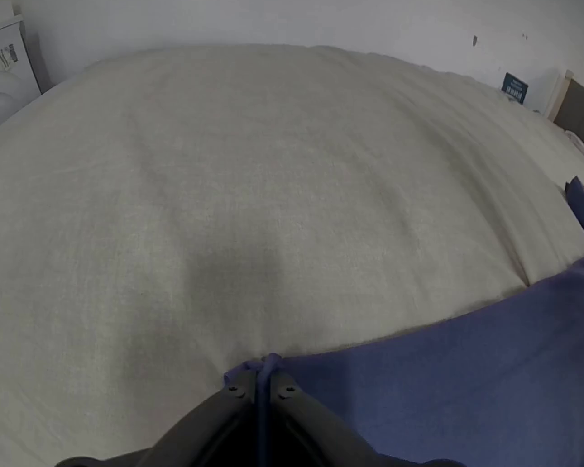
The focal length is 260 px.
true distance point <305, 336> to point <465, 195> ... 18 centimeters
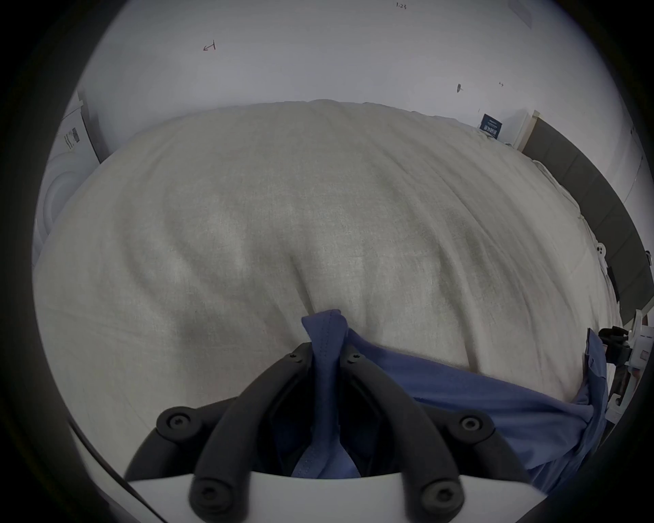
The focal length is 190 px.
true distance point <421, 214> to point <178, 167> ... 31 centimeters
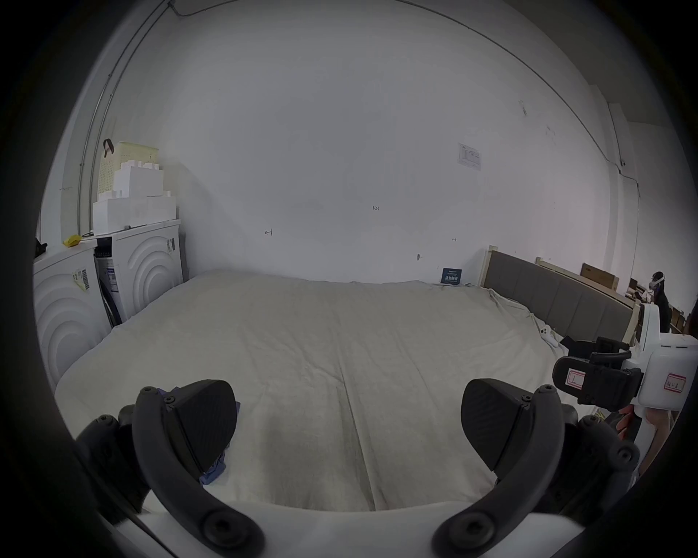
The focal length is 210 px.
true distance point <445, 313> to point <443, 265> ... 60 centimeters
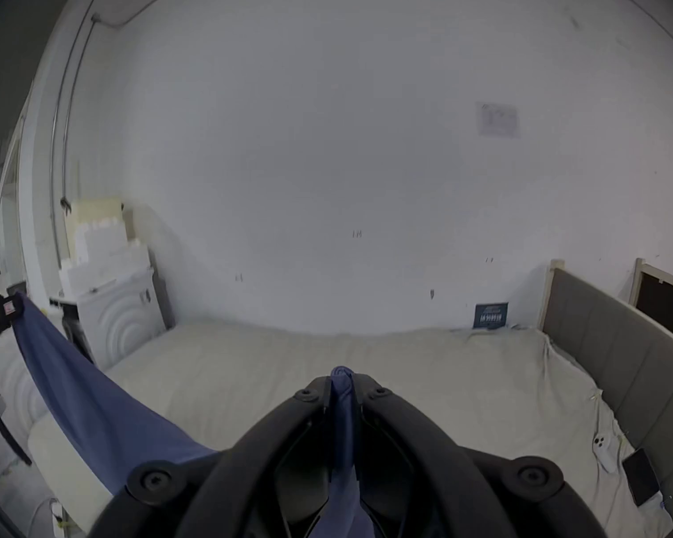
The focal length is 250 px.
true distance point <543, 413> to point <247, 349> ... 117 centimeters
